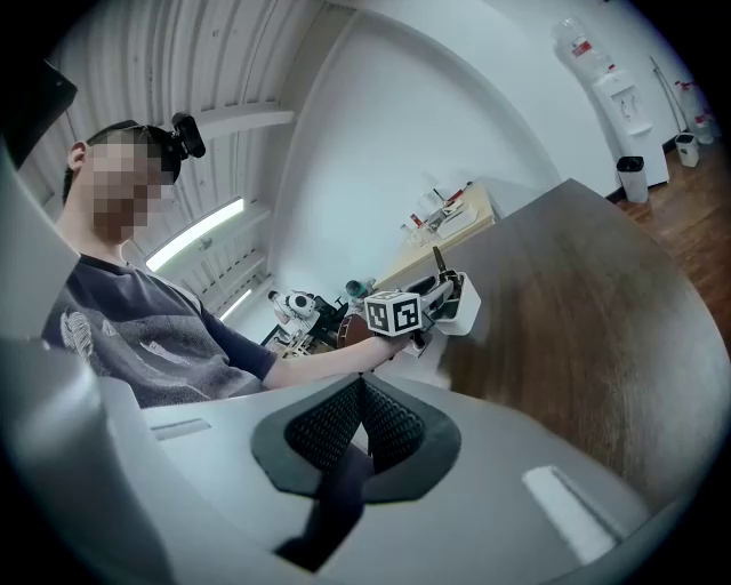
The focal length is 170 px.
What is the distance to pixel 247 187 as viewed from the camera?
2.092 metres

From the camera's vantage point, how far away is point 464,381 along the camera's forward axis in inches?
10.91

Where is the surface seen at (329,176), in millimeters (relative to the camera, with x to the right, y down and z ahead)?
(-398, -1366, 1840)

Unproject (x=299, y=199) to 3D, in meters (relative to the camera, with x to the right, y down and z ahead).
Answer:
(-0.911, -1.317, 2.258)

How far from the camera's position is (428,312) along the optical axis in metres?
0.331

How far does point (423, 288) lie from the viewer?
1.341 feet

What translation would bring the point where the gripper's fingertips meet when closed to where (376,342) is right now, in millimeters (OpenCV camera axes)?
(34, 51, 227)

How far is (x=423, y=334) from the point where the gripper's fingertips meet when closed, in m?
0.282

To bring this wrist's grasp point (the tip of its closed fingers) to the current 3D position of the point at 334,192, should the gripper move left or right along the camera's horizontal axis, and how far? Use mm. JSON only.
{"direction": "left", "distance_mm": 349}

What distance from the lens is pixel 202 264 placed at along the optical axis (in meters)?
2.360

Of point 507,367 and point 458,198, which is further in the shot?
point 458,198

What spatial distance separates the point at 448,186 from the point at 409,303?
5.416 ft

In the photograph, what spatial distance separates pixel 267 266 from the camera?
13.512ft

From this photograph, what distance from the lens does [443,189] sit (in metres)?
1.423

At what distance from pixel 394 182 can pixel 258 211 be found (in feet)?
7.434

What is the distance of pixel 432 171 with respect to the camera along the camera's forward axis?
136.1cm

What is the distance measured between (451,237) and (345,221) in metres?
1.675

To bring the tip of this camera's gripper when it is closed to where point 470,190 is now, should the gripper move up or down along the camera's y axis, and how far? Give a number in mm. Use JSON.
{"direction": "up", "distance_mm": 875}

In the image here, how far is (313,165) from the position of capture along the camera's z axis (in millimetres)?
1801

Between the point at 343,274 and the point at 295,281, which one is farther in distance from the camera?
the point at 295,281

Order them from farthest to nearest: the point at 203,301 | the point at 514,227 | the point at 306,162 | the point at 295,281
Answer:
1. the point at 295,281
2. the point at 203,301
3. the point at 306,162
4. the point at 514,227

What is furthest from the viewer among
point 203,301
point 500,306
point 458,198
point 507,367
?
point 203,301

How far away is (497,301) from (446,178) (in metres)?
1.537

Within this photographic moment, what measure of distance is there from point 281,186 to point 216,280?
7.786 feet

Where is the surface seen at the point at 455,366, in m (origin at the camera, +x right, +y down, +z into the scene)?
(0.194, 0.160, 0.319)

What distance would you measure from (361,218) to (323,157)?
870 mm

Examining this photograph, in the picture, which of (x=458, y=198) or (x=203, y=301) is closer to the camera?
(x=458, y=198)
